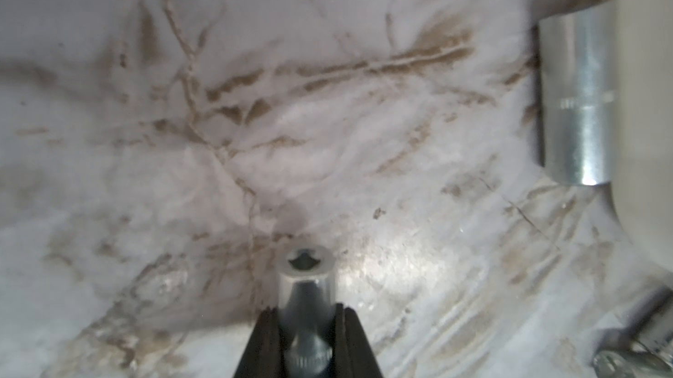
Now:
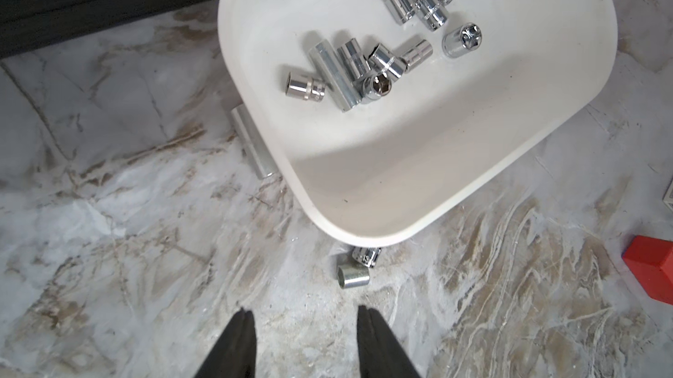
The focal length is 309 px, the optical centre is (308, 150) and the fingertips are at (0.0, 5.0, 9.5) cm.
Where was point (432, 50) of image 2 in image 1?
out of view
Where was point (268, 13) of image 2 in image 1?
out of view
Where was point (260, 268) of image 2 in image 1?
[482, 331]
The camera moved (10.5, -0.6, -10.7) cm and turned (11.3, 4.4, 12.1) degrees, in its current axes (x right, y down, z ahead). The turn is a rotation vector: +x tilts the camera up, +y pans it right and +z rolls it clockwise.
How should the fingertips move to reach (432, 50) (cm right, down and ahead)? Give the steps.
In image 1: out of view, so can't triangulate
Depth: about 23.2 cm
Right of the camera: about 9.3 cm
Down from the camera: about -7.0 cm
Offset = (right, down, depth) - fingertips = (9.3, -7.0, 23.2) - (0.0, 5.0, 9.5) = (9.3, -12.0, 13.7) cm
Between the fingers? no
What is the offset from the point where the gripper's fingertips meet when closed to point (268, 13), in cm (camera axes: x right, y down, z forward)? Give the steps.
In image 1: out of view, so can't triangulate
Depth: about 20.5 cm
Right of the camera: about -2.6 cm
Down from the camera: about -8.5 cm
Offset = (right, down, depth) - fingertips = (-2.6, -8.5, 20.5) - (0.0, 5.0, 9.5) = (-2.6, -13.5, 11.0) cm
Between the fingers? no
